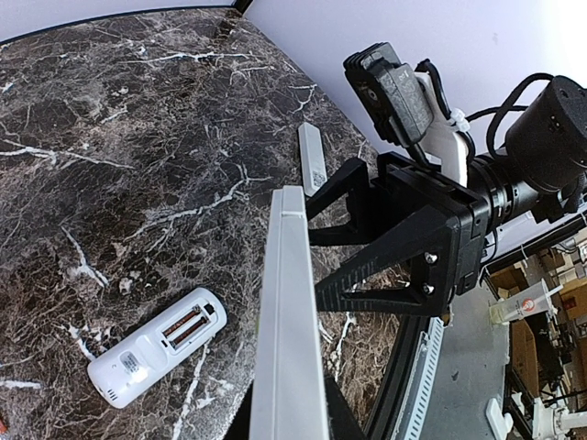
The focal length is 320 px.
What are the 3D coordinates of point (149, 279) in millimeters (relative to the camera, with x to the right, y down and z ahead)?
(-129, 55, 278)

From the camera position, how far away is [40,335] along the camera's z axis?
0.633 ft

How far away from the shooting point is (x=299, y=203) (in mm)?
138

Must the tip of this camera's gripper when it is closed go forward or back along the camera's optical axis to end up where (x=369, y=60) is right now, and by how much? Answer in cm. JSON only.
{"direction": "forward", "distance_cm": 4.5}

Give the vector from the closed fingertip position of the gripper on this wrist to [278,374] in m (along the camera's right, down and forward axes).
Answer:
(-0.004, -0.021, -0.029)

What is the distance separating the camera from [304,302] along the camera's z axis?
8.3 cm

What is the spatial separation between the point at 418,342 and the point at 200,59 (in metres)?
0.612

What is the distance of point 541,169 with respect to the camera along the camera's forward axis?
148 mm

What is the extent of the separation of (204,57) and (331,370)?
20.75 inches

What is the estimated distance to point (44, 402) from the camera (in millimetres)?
169

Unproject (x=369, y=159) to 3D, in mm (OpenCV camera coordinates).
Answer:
(183, -137, 667)

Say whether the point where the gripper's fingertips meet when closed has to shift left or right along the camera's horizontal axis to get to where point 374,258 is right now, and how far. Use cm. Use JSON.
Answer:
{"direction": "right", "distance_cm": 4.0}

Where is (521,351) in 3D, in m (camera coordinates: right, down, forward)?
(1.632, 0.900, 1.624)

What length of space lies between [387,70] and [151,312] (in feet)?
0.877

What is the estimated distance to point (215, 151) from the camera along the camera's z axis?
40.3cm

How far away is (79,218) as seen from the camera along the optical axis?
258 millimetres

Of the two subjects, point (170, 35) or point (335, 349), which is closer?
point (335, 349)

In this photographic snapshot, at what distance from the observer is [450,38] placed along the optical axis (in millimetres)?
551

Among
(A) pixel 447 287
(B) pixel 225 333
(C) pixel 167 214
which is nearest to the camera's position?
(A) pixel 447 287

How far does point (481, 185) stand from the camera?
0.177 metres

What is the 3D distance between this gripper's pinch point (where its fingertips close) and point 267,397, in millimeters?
39

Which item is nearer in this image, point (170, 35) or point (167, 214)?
point (167, 214)

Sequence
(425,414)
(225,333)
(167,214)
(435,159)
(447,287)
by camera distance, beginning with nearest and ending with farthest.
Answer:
(447,287), (435,159), (225,333), (167,214), (425,414)

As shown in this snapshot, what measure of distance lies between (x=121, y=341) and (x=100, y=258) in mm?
80

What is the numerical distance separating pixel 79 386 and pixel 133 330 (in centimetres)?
7.3

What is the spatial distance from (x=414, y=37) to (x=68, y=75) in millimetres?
677
